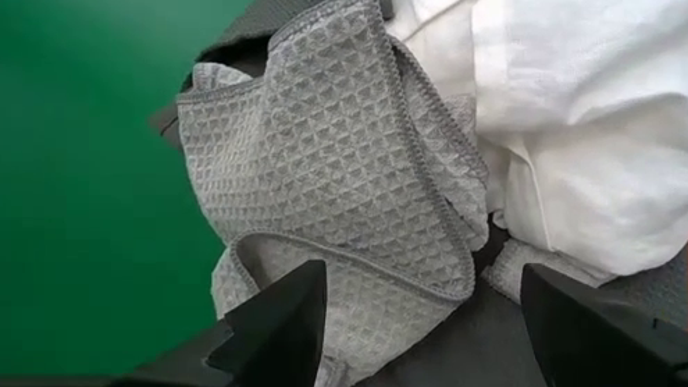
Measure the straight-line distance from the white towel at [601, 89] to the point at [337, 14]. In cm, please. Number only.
9.7

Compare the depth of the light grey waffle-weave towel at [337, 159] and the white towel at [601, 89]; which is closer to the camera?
white towel

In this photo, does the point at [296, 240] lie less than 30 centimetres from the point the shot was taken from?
yep

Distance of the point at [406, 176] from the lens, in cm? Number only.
17.0

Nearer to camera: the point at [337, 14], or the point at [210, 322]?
point at [337, 14]

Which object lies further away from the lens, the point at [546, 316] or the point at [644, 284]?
point at [644, 284]

